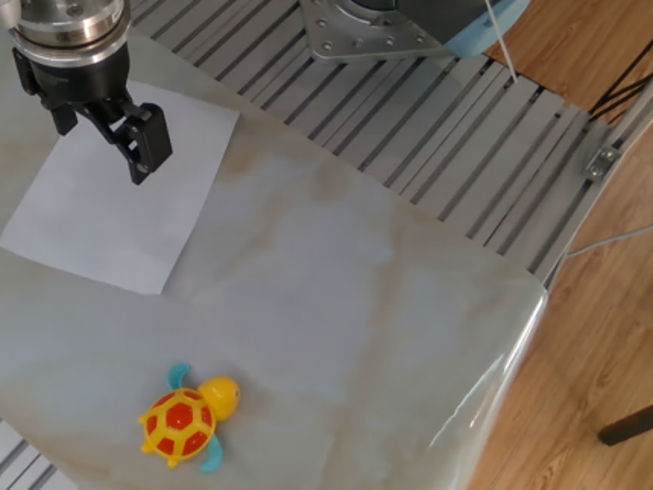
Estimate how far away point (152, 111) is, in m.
0.548
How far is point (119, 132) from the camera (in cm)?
58.2
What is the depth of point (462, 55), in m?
0.901
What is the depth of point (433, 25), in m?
0.901
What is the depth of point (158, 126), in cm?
55.9
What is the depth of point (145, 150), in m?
0.562
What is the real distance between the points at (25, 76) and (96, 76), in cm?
12.2
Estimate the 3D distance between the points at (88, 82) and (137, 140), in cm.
6.2
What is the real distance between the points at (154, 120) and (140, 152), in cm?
3.2
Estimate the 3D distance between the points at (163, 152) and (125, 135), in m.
0.034
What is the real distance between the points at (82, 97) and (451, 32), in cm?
54.5
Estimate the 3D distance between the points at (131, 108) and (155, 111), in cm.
1.9
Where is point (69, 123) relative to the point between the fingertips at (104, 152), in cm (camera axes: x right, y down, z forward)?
-3.4, -2.8, 0.6
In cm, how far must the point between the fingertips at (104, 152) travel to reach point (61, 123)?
4.7
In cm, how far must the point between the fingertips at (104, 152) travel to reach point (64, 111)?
5.1
